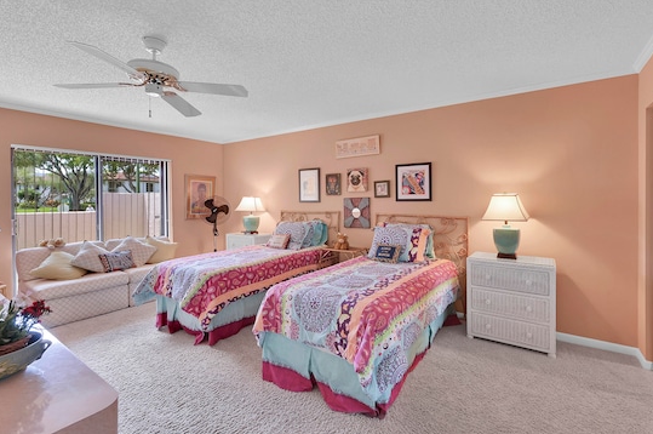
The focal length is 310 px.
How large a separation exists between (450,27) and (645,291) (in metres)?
2.72

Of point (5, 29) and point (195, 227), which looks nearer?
point (5, 29)

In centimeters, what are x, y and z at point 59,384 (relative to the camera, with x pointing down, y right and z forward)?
(59, -94, 118)

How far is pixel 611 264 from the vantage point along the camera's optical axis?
2853 mm

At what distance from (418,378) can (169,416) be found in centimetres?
182

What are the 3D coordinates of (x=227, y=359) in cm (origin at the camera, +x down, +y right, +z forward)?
(127, -89, 292)

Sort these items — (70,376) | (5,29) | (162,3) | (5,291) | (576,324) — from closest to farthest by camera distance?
(70,376)
(162,3)
(5,29)
(576,324)
(5,291)

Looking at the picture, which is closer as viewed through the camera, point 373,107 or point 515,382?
point 515,382

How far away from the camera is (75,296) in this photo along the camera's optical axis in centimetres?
387

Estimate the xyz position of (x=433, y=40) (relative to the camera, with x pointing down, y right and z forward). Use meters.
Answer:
(-1.35, 0.82, 2.28)

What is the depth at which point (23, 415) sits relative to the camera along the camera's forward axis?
3.34 feet

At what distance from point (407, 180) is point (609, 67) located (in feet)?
7.28

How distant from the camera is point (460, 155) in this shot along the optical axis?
11.9 feet

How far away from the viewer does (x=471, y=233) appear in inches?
142

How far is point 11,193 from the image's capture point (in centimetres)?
411

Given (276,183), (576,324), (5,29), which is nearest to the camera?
(5,29)

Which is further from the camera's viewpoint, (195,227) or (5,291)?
(195,227)

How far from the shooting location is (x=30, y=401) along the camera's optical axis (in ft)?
3.56

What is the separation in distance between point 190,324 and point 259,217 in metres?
2.64

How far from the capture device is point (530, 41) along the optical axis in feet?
7.43

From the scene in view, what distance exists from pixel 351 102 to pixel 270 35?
172 centimetres

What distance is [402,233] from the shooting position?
3622 mm

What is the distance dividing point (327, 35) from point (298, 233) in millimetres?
2856
